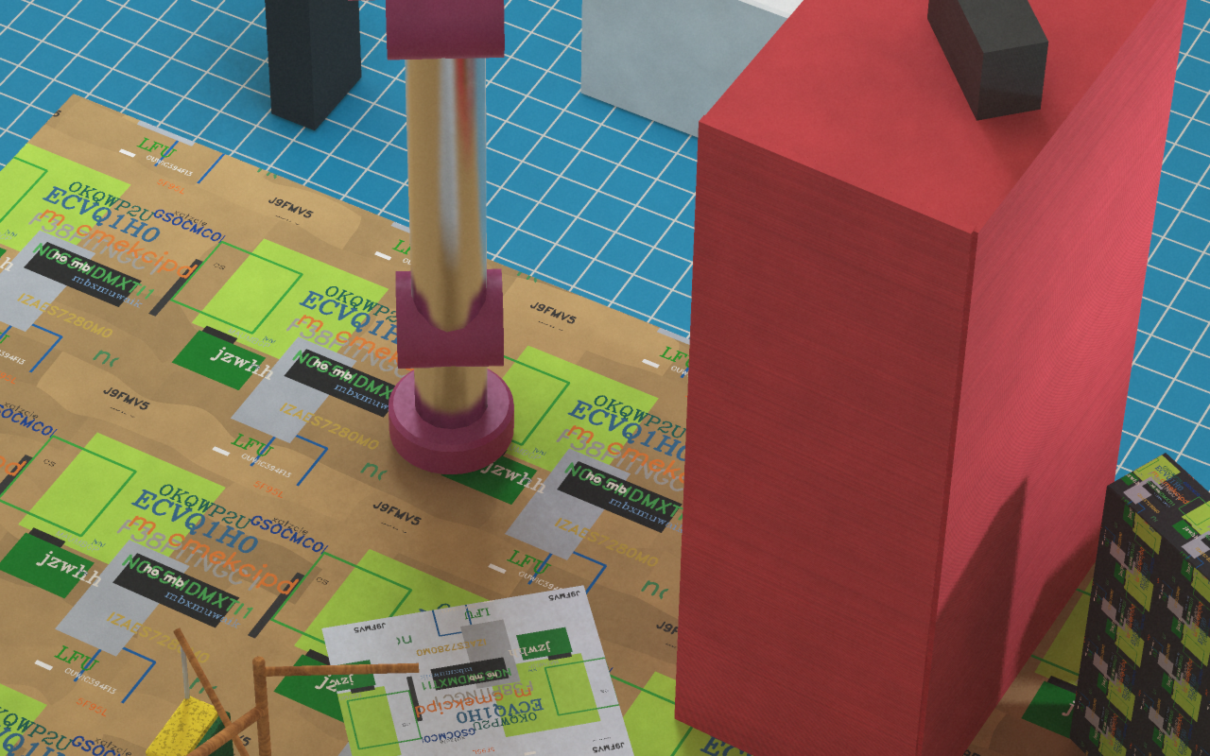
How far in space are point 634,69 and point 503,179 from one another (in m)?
0.205

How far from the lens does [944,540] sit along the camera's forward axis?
2955mm

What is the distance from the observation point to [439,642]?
3310 mm

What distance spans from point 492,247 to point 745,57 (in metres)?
0.368

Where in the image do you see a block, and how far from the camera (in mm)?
(993,53), 2769 mm

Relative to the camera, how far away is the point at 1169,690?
3.094 m

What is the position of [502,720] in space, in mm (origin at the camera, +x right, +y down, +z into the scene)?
(-79, 263, 3257)

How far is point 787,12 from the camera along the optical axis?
4860 millimetres

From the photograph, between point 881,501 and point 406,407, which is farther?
point 406,407

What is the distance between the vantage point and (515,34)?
5195mm

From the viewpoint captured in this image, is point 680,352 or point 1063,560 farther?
point 680,352

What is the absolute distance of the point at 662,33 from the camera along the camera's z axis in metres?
4.979

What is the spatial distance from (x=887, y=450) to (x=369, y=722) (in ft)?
1.792

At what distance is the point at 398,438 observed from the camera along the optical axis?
11.246 ft

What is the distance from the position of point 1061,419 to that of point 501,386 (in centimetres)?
54.2

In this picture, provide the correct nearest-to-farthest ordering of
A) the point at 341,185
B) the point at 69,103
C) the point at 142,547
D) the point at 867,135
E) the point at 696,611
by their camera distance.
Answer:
1. the point at 867,135
2. the point at 696,611
3. the point at 142,547
4. the point at 69,103
5. the point at 341,185

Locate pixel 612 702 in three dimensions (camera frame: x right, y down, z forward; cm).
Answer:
(0.5, 25.0, 327.1)

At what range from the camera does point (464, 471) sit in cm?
342.6
